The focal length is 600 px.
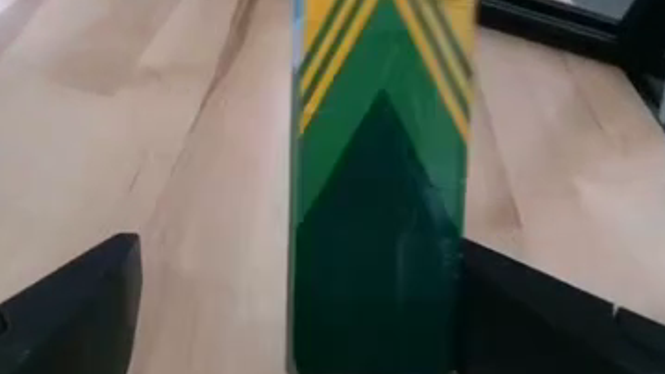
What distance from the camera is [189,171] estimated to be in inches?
11.31

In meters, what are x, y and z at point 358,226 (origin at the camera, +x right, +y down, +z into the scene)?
(0.003, 0.006, 0.093)

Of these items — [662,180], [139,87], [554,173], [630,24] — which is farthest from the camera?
[630,24]

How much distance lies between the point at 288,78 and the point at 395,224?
30.2 cm

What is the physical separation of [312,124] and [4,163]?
0.215 m

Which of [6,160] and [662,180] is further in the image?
[662,180]

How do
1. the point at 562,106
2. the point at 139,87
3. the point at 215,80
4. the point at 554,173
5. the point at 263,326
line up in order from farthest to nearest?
the point at 562,106, the point at 554,173, the point at 215,80, the point at 139,87, the point at 263,326

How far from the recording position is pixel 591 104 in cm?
49.7

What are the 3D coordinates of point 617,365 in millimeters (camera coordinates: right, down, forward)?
(29, 18, 68)

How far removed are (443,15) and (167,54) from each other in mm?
302

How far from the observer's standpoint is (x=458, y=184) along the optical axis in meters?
0.093

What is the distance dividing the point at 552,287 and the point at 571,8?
578 mm

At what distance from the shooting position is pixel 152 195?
267mm

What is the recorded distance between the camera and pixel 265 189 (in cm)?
29.5

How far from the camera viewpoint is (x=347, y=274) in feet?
0.306

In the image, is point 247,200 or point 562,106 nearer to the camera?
point 247,200

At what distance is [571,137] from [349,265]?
15.16 inches

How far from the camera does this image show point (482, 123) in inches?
16.45

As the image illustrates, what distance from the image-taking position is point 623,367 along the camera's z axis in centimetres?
6.7

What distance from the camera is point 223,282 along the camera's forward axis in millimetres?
243

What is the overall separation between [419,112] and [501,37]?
0.492 metres

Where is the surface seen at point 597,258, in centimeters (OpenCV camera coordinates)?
(13.6, 3.7, 34.2)

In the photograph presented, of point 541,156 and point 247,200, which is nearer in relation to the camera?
point 247,200
